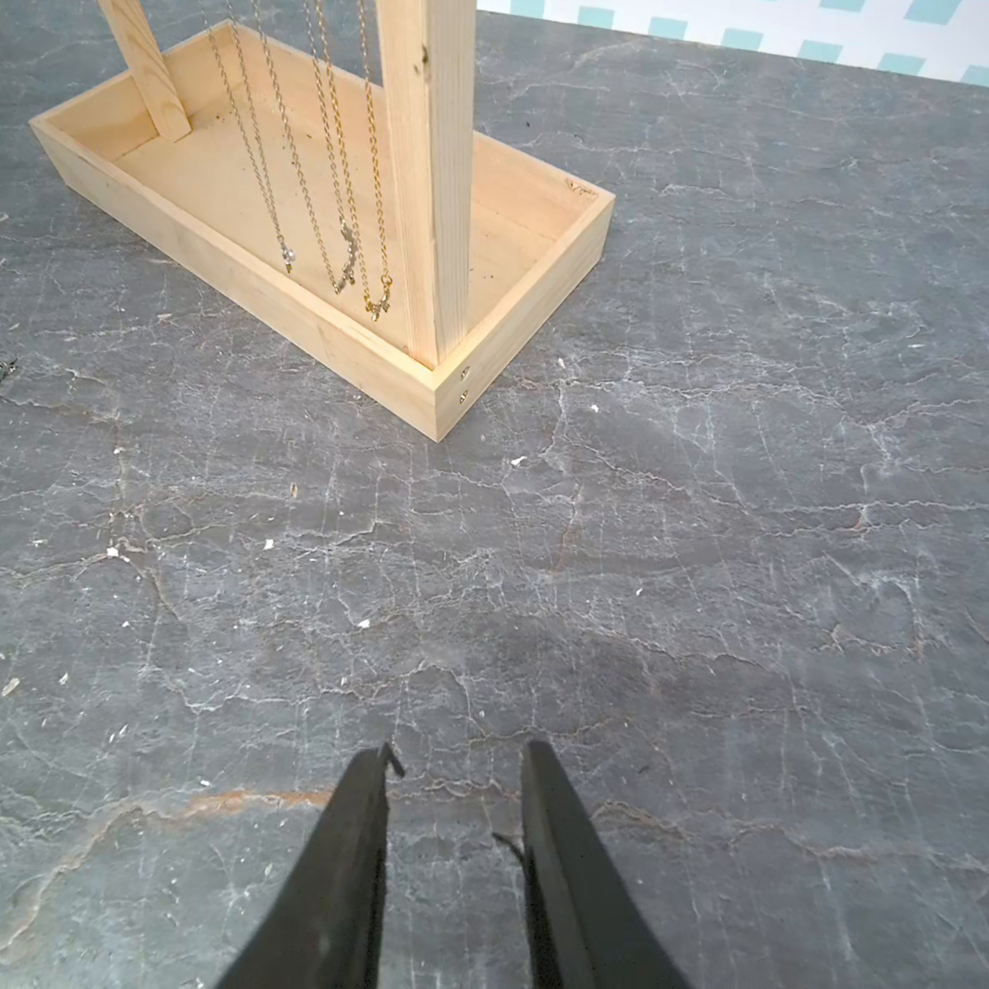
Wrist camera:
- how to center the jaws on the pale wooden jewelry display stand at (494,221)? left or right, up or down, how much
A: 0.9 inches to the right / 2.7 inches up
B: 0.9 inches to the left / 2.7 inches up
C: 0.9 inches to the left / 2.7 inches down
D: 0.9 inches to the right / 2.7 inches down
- A
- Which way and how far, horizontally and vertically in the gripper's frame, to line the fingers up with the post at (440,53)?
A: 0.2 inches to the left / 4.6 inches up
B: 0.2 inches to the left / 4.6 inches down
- A
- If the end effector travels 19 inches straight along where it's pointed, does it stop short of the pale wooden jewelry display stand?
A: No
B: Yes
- A
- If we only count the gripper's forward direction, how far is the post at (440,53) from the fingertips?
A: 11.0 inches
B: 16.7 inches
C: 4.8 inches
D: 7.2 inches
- C
